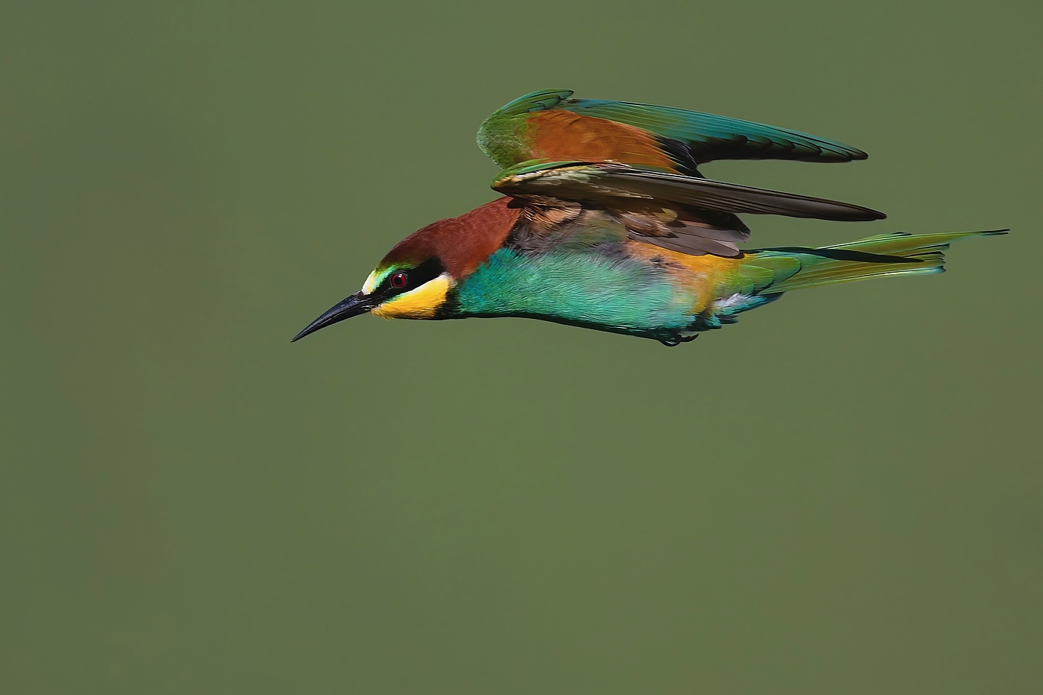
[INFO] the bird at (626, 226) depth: 586 mm
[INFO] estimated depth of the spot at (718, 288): 603 mm
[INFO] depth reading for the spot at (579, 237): 587 mm
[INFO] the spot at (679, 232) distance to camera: 586 mm
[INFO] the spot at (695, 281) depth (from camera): 597 mm
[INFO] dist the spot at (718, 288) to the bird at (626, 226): 46 mm
